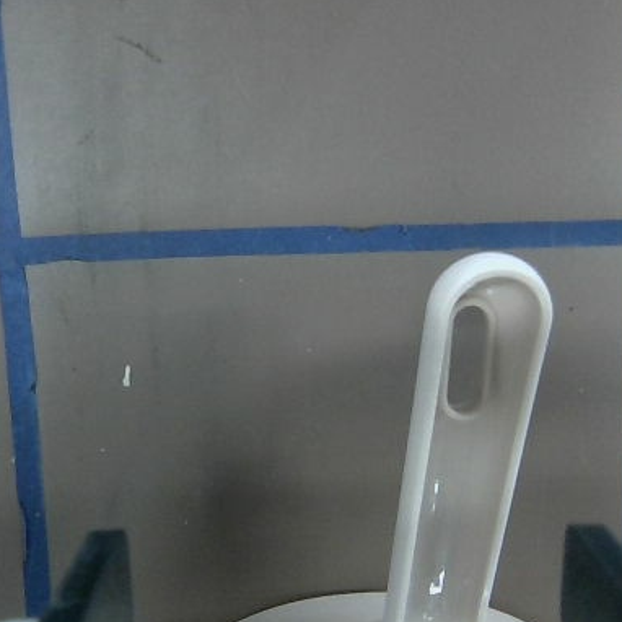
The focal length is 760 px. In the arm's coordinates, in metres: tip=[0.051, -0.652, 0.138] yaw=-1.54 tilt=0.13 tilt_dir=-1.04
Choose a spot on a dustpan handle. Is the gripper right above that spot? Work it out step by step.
Dustpan handle: at (468, 427)
Where the gripper would land: (291, 403)
Error right in the picture ~ 0.070 m
Error up in the picture ~ -0.011 m
Picture right, in the arm's axes = (cos(yaw), sin(yaw)) = (cos(-1.54), sin(-1.54)) = (0.031, -1.000)
Picture up, in the arm's axes = (-sin(yaw), cos(yaw)) = (1.000, 0.031)
Move = error right * picture right + error up * picture up = 0.070 * (0.031, -1.000) + (-0.011) * (1.000, 0.031) = (-0.009, -0.070) m
New position = tip + move = (0.051, -0.652) + (-0.009, -0.070) = (0.042, -0.722) m
Length of the move = sqrt((-0.009)**2 + (-0.070)**2) = 0.071 m
Lined up (within 0.02 m)? 0.071 >= 0.02, so no
